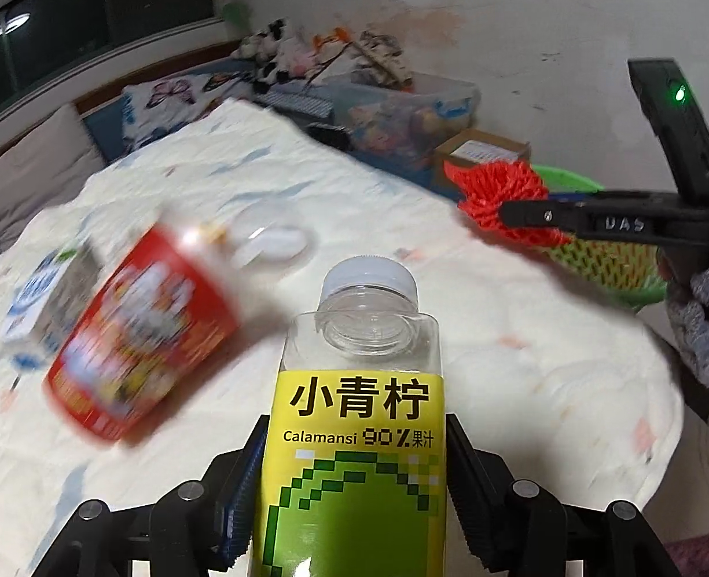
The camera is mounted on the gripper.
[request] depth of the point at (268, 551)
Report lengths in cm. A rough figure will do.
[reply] Approximately 7cm.
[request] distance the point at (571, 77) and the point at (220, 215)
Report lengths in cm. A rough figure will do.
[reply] Around 97cm, point to point.
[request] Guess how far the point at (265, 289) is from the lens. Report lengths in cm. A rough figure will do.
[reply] 24cm.
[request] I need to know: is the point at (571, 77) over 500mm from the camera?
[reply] Yes.
